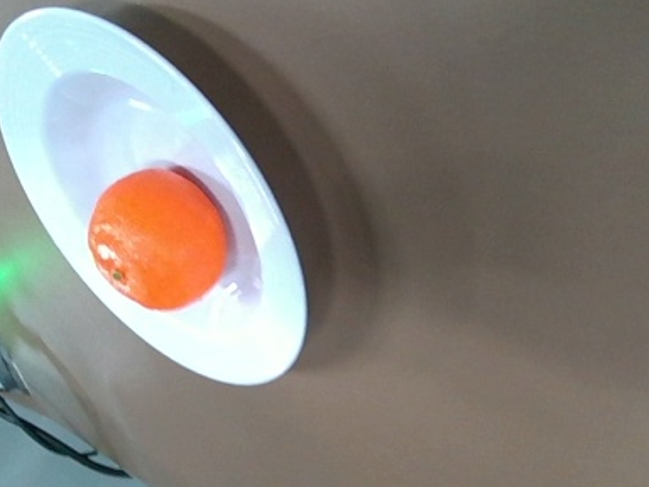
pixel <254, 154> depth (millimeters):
323
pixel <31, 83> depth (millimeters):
347
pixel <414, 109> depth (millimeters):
252
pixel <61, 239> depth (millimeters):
430
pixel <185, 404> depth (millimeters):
551
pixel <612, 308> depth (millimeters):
242
